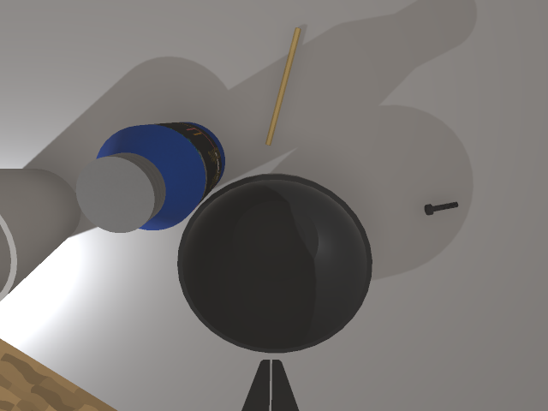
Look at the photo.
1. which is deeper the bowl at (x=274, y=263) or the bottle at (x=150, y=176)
The bowl is more distant.
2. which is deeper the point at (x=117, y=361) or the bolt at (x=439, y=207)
The point at (x=117, y=361) is more distant.
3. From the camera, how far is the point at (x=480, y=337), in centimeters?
Approximately 26.1 centimeters.
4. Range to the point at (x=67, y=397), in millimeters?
1208 millimeters or so.
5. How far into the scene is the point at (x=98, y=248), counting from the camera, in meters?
Roughly 0.248 meters from the viewpoint.
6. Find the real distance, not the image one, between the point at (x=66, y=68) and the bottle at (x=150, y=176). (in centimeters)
14.5 centimeters
